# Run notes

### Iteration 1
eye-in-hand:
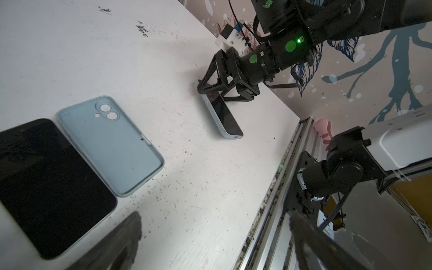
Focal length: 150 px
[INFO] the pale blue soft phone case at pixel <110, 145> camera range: 9 inches.
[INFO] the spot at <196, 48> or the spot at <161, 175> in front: The spot at <161, 175>.
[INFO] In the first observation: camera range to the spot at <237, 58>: 11 inches.
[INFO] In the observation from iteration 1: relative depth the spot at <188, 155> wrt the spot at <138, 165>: 2 inches.

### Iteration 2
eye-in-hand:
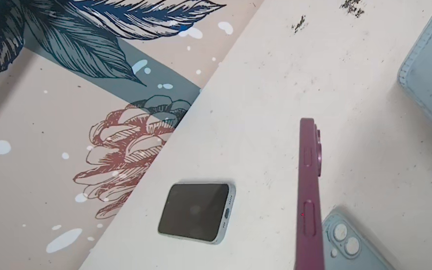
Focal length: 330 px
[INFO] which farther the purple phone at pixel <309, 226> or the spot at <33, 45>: The spot at <33, 45>.
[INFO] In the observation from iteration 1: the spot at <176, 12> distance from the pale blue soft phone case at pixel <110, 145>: 21 inches.
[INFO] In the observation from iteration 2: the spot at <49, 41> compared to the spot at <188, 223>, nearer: The spot at <188, 223>.
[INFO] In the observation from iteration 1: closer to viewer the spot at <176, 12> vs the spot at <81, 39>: The spot at <81, 39>.
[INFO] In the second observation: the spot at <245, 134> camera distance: 19 inches.
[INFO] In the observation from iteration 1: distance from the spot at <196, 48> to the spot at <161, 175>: 16 inches.
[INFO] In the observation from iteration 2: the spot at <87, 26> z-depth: 23 inches.
